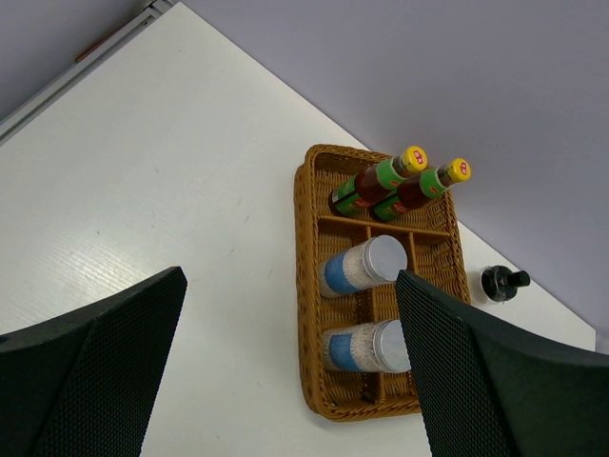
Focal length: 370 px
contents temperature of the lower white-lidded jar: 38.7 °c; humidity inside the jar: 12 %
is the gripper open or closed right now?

it's open

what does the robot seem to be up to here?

it looks like it's sorting or picking condiment containers in a divided wicker organizer on a table.

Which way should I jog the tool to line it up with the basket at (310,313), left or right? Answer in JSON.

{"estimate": "right"}

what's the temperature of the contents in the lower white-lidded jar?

the contents are at 38.7 °c.

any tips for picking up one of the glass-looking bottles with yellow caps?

grip it firmly but gently around the body and keep it upright as you lift, since it may be breakable.

